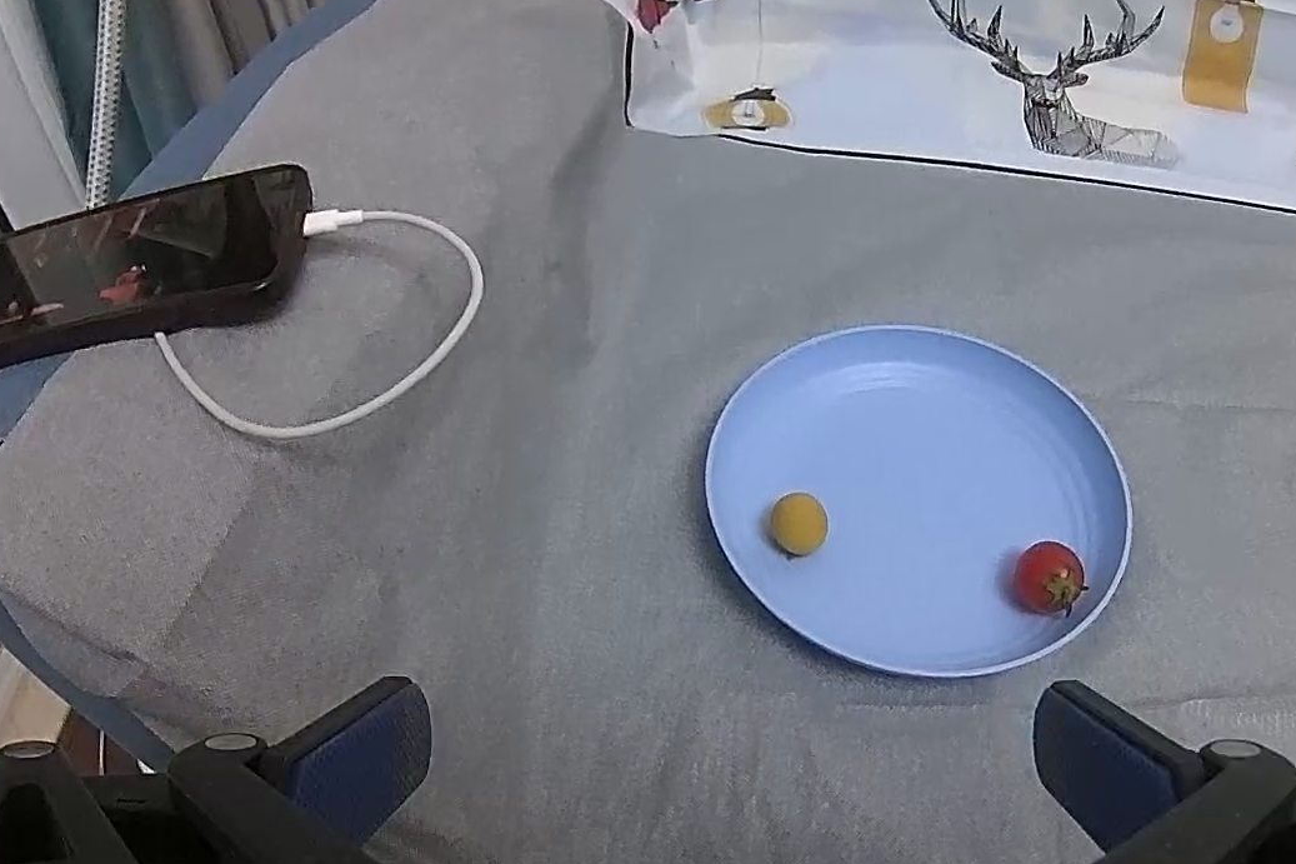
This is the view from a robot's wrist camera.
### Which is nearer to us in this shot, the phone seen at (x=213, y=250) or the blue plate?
the phone

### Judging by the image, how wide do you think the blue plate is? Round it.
roughly 0.19 m

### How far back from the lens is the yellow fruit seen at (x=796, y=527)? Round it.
roughly 0.40 m

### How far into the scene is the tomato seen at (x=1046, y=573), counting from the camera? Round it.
roughly 0.38 m

